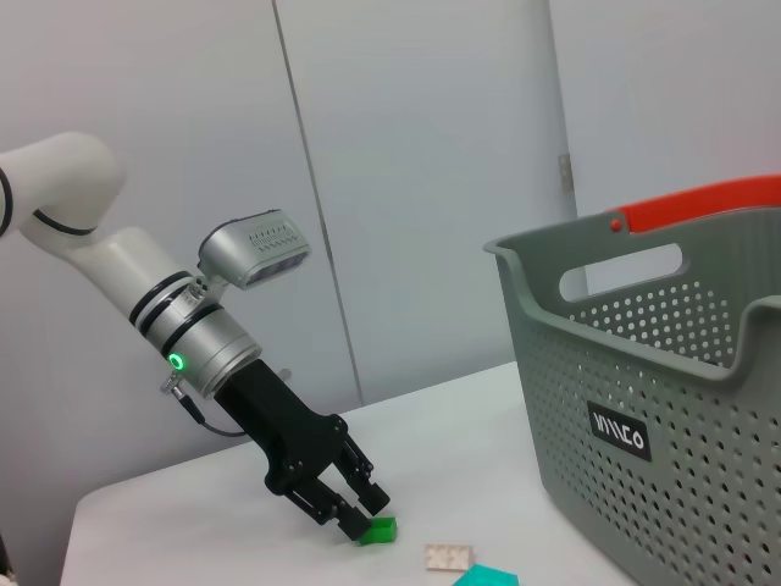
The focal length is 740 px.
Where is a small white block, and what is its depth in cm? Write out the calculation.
Location: (452, 558)
Endpoints: (426, 557), (471, 557)
Size in the image = 471 - 426 = 45 px
True size: about 3.2 cm
Depth = focal length * true size / size in the image = 740 * 3.2 / 45 = 52.6 cm
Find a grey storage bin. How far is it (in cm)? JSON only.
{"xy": [657, 440], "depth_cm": 37.6}
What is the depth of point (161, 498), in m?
0.716
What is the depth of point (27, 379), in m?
0.776
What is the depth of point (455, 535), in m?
0.548
